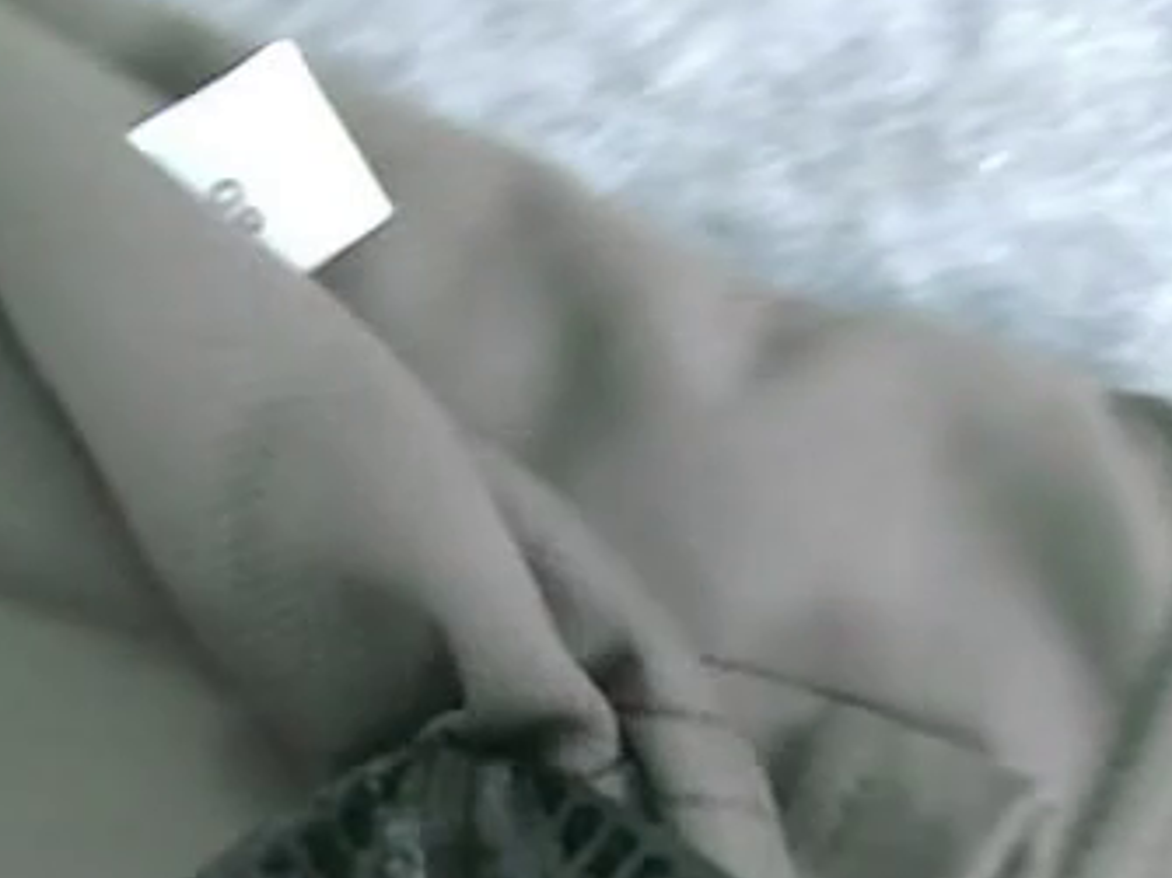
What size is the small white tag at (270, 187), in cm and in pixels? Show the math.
Actual size ≈ 1.8 cm
Opposite edges: (209, 86), (317, 265)
Size in the image = √((317 - 209)² + (265 - 86)²) = 209 px
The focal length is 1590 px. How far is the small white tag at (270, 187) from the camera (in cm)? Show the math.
Distance = focal length × actual size / size in the image = 1590 × 1.8 / 209 = 13.7 cm
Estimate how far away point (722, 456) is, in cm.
14.1
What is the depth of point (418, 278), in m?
0.141
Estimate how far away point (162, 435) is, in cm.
13.5
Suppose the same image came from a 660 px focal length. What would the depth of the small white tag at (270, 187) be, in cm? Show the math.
Distance = focal length × actual size / size in the image = 660 × 1.8 / 209 = 5.7 cm
